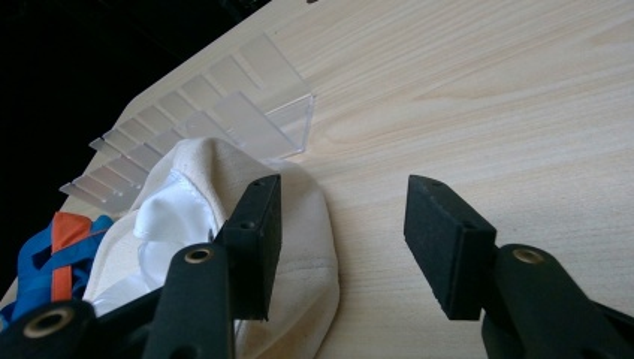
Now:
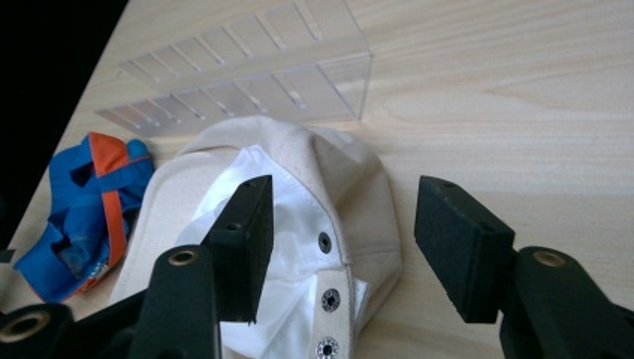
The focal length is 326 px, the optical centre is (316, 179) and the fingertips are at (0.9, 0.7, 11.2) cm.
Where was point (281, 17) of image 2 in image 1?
[223, 70]
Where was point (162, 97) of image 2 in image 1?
[115, 159]
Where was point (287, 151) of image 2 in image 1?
[187, 160]
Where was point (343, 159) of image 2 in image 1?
[250, 163]
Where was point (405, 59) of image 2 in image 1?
[343, 91]
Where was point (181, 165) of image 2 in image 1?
[130, 223]
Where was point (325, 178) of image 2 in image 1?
[220, 182]
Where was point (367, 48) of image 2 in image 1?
[309, 91]
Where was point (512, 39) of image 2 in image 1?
[433, 52]
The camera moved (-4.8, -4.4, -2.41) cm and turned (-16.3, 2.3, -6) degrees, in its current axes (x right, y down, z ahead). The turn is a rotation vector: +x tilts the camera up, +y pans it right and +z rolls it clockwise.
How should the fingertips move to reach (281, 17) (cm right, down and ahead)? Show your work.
Match in image 1: (223, 70)
Lens distortion: small
Without the rotation = (223, 70) rotated by (16.3, -2.3, 6) degrees = (212, -62)
Shift in y = -62 - 17 = -79 px
Pixels from centre = -62 - 179 = -241 px
Depth = (focal length · move down - pixels from centre · move ahead) / shift = (326 · (-4.4) - (-241) · (-2.41)) / (-79) = (-1434.4 - 580.81) / (-79) = -2015.21 / (-79) = 25.5 cm
Right of the camera = (x - centre x) · depth / focal length = (281 - 316) · 25.5 / 326 = -2.7 cm
Down from the camera = (y - centre y) · depth / focal length = (17 - 179) · 25.5 / 326 = -12.7 cm
From the fingertips = (right, down, depth) - fingertips = (-2.7, -12.7, 25.5) - (0.9, 0.7, 11.2) = (-3.6, -13.4, 14.3) cm
Would closing now pinch that exact spot? no
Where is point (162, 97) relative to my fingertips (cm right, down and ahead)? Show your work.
Match in image 1: (115, 159)
Lens distortion: small
Without the rotation = (115, 159) rotated by (16.3, -2.3, 6) degrees = (90, 35)
Shift in x = 90 - 162 = -72 px
Pixels from centre = 90 - 316 = -226 px
Depth = (focal length · move right - pixels from centre · move ahead) / shift = (326 · (-4.8) - (-226) · (-2.41)) / (-72) = (-1564.8 - 544.66) / (-72) = -2109.46 / (-72) = 29.3 cm
Right of the camera = (x - centre x) · depth / focal length = (162 - 316) · 29.3 / 326 = -13.8 cm
Down from the camera = (y - centre y) · depth / focal length = (97 - 179) · 29.3 / 326 = -7.4 cm
From the fingertips = (right, down, depth) - fingertips = (-13.8, -7.4, 29.3) - (0.9, 0.7, 11.2) = (-14.7, -8.1, 18.1) cm
Would closing now pinch that exact spot? no
